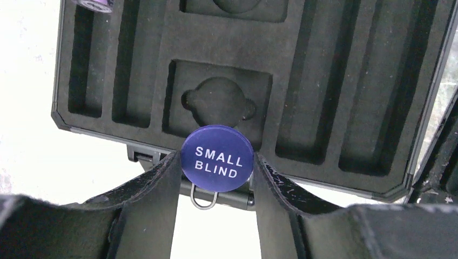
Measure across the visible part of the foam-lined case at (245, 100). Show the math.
Physical size ≈ 33.4 cm
Edges: (53, 100), (431, 100)
Size in the image = 431 − 53 = 378 px
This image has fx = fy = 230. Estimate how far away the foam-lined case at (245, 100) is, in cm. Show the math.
Distance from the camera = focal length × physical size / size in the image = 230 × 33.4 / 378 = 20.3 cm
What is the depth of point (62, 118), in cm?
23.2
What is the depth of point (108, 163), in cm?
28.8
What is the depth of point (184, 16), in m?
0.198
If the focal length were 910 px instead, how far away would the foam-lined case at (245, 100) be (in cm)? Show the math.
Distance from the camera = focal length × physical size / size in the image = 910 × 33.4 / 378 = 80.4 cm
